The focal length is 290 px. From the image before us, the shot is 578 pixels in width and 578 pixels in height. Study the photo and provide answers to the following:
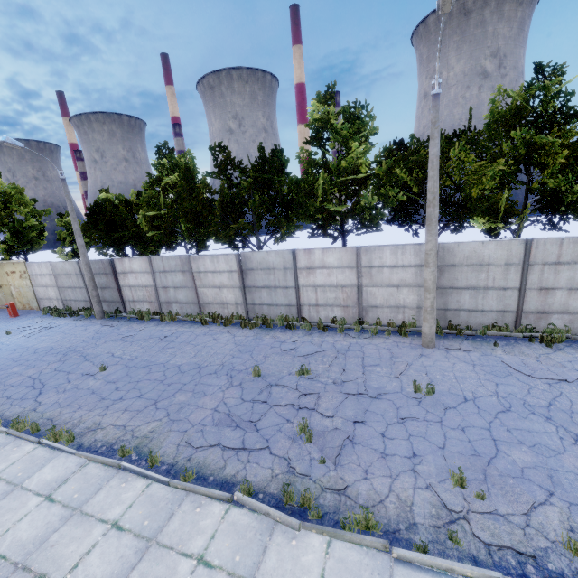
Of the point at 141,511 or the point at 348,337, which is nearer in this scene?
the point at 141,511

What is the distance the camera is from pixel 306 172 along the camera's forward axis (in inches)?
621

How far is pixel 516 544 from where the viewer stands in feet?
15.0

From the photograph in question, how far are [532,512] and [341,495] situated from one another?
328 centimetres

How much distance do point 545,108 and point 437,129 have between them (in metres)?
7.05

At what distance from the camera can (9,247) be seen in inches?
1051

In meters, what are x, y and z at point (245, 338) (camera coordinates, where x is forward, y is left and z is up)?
(13.52, 2.05, -2.30)

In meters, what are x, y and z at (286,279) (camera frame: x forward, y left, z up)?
(14.38, 0.11, 0.47)

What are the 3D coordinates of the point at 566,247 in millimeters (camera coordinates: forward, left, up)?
(10141, -9745, 1442)

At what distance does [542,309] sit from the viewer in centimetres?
1097

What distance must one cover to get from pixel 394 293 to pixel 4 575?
13.1 m

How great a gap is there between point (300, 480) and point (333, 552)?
1454 mm

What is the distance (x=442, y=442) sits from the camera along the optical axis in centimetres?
669

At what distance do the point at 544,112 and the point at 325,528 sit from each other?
17042mm

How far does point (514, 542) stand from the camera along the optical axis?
15.1 feet

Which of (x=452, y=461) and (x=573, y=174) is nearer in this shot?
(x=452, y=461)

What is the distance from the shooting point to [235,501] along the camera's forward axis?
18.9ft

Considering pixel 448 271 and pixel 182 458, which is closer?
pixel 182 458

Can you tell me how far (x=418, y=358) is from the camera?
1036 centimetres

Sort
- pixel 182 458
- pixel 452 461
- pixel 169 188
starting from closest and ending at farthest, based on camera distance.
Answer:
pixel 452 461, pixel 182 458, pixel 169 188

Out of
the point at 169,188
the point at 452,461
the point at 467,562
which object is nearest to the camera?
the point at 467,562

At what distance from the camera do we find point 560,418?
704cm

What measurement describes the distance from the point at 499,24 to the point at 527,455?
84529mm
